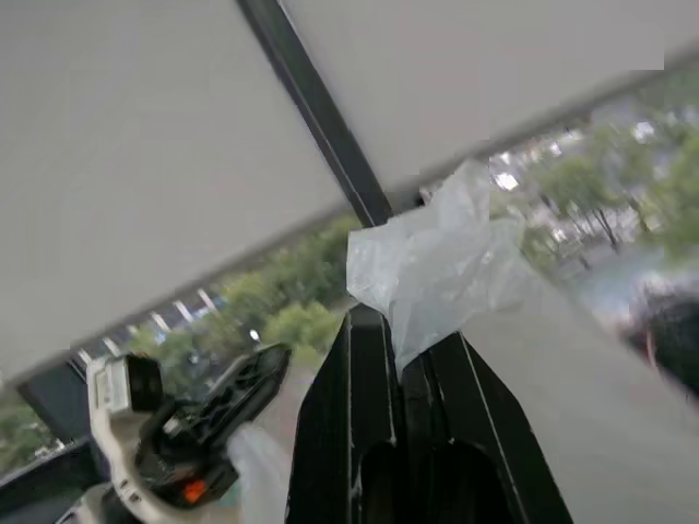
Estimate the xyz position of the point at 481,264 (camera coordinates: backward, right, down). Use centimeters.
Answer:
(-8.7, 2.8, 0.1)

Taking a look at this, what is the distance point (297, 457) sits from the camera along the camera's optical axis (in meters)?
0.061

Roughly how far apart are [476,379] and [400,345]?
1.4cm

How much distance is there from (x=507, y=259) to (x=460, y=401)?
0.035m

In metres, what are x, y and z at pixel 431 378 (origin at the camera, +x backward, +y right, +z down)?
(-0.069, 0.014, 0.019)

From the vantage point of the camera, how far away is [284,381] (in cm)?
24.6

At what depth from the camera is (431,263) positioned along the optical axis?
0.086 meters

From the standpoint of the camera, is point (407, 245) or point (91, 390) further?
point (91, 390)

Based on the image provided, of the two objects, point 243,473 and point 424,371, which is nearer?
point 424,371

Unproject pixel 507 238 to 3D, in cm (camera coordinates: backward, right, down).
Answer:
(-8.9, 3.4, -0.5)

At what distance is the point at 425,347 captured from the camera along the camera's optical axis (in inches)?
2.95

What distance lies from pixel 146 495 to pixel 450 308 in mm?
208

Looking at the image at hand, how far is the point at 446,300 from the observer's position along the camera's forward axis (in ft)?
0.268

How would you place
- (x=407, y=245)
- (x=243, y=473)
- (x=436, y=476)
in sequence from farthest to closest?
(x=243, y=473) > (x=407, y=245) > (x=436, y=476)

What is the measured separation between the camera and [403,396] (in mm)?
69

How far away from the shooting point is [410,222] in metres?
0.101

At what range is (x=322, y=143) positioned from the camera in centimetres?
72.4

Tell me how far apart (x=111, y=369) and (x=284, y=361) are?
104mm

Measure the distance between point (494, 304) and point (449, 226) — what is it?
0.020 metres

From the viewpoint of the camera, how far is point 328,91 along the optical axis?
2.309ft

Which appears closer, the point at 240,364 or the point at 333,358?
the point at 333,358

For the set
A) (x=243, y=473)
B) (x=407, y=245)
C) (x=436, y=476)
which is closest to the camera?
(x=436, y=476)
